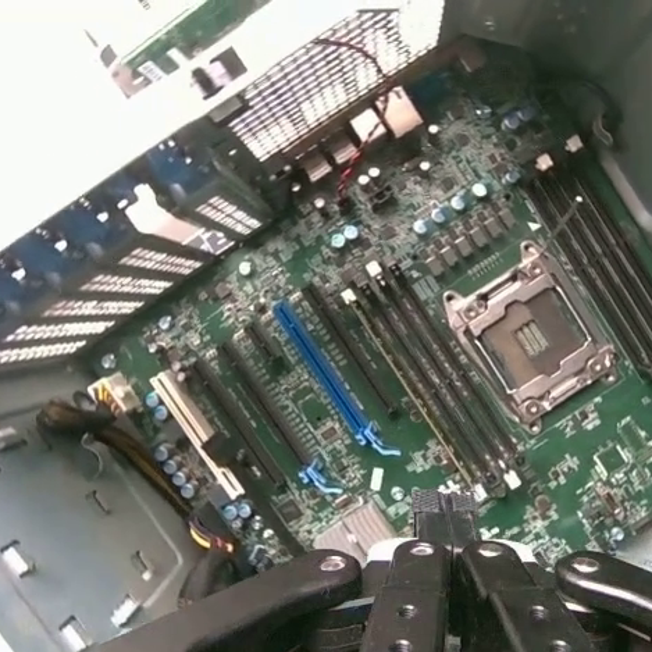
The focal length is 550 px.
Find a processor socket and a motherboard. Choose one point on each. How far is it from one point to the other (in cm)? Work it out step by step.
Processor socket: pixel (535, 339), depth ~ 33.5 cm
Motherboard: pixel (458, 319), depth ~ 33.2 cm
Offset in the image plane ~ 4.9 cm
Depth offset = 33.5 - 33.2 = 0.3 cm
Total distance = sqrt(offset in the image plane**2 + depth offset**2) = sqrt(4.9**2 + 0.3**2) = 4.9 cm
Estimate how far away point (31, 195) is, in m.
0.177
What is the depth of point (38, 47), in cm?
33.1
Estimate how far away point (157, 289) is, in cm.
30.8
